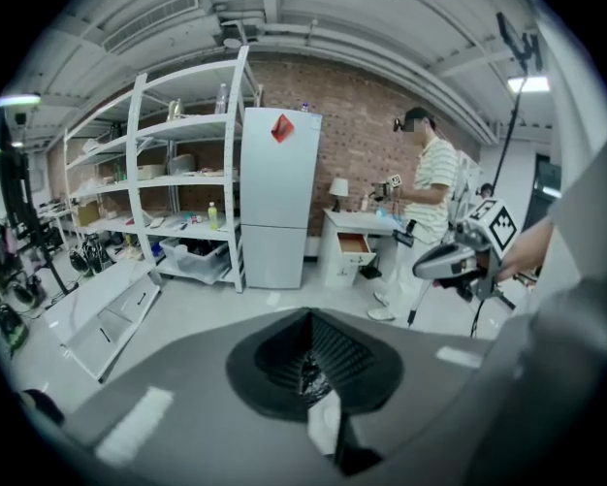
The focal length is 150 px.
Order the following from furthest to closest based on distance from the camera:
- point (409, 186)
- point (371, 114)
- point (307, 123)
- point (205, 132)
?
1. point (409, 186)
2. point (371, 114)
3. point (205, 132)
4. point (307, 123)

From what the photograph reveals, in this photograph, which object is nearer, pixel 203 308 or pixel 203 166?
pixel 203 308

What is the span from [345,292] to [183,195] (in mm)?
2225

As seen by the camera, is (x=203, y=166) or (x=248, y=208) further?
(x=203, y=166)

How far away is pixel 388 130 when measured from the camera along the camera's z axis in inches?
55.28

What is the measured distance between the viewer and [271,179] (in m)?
0.98

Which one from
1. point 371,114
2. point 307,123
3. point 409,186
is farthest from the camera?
point 409,186

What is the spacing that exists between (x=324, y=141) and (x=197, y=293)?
6.845 feet

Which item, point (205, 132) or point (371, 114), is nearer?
point (205, 132)

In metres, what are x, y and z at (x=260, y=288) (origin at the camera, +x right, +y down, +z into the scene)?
(-0.443, 0.469, 1.442)

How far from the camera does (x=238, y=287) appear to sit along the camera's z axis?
1313mm

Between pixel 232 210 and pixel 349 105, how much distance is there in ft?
5.67

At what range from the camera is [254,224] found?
3.648ft

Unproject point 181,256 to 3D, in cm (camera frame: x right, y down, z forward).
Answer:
(-108.0, 12.7, 109.0)

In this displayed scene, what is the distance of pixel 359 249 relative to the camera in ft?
4.50

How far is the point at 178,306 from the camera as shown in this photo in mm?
1059

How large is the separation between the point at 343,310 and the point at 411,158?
2.18m

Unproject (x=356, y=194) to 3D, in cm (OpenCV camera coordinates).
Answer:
(67.1, -61.8, 174.0)

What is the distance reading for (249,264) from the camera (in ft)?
4.16

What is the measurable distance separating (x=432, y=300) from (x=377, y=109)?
248.0cm

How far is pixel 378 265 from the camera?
1.95 meters

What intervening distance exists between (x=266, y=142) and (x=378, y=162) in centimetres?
145.2

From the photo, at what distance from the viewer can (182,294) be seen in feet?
3.88
